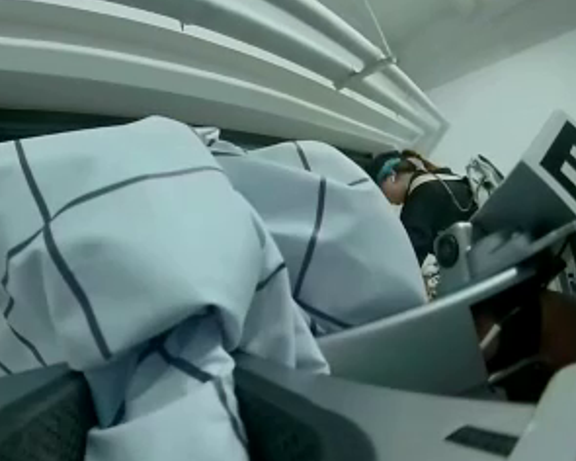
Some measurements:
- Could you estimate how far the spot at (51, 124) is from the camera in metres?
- Approx. 0.89 meters.
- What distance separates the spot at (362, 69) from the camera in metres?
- Approx. 1.81 meters.
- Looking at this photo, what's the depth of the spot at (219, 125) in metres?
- Approx. 1.64 meters.
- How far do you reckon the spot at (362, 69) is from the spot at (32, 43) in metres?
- Approx. 1.81 meters.
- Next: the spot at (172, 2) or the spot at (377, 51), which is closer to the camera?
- The spot at (172, 2).
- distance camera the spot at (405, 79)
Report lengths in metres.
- Approx. 2.13 meters.
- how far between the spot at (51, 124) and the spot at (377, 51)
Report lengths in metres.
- Approx. 1.81 meters.
